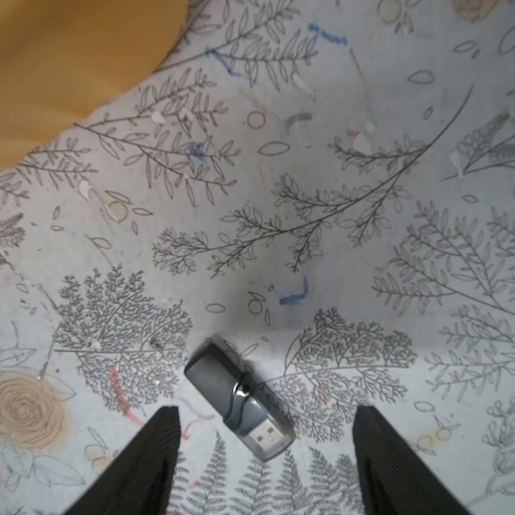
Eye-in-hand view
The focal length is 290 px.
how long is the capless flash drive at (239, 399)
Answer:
5.6 centimeters
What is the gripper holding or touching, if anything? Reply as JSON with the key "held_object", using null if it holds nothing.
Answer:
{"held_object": null}
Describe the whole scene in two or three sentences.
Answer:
A dark USB stick with its metal connector exposed lies on a pale surface printed with leafy branches and flowers. The surface has scattered blue and red marks, and part of a smooth yellow-orange object shows in the upper left corner. Two dark gripper fingers reach in from the bottom edge.
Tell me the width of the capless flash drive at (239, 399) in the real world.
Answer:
2.0 centimeters
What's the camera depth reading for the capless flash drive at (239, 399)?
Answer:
11.9 centimeters
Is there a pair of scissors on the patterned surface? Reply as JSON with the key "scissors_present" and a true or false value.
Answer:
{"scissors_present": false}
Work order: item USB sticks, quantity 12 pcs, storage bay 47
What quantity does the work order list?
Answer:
The work order lists a quantity of 12 pcs.
